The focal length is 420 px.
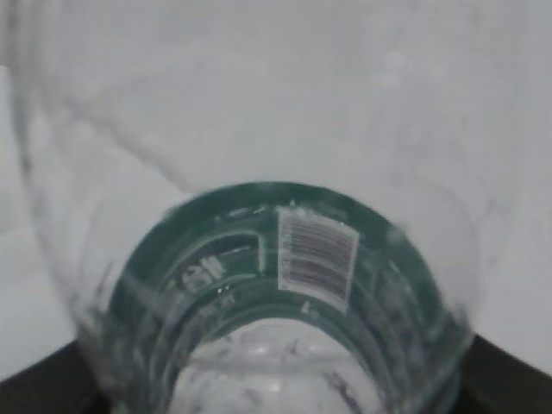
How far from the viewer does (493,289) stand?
1.213 ft

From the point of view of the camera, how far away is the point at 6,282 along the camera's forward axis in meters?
0.35

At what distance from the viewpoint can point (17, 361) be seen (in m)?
0.30

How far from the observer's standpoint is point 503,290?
14.35 inches

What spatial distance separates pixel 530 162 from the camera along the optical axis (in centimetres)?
34.3

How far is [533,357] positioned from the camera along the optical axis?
36.5 centimetres

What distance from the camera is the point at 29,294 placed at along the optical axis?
0.35m

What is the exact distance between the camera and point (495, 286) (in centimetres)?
36.8

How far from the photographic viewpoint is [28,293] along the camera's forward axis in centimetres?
35.2
